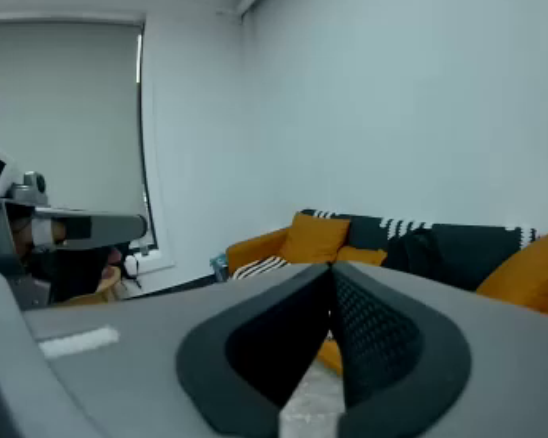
**Question:** How far is the backpack @ 420,256 located from the surface at 194,67? Tell me briefly.
**Answer:** Best guess: 256 cm.

**Question:** How far is the surface at 175,64 away from the surface at 274,19? Tell me briefly.
**Answer:** Estimated: 109 cm.

**Question:** Would you say the surface at 175,64 or the surface at 502,122 is farther from the camera? Answer in a sentence.
**Answer:** My answer is the surface at 175,64.

**Question:** please estimate depth for the surface at 461,272
Answer in a sentence.
**Answer:** I'd say 97 cm.

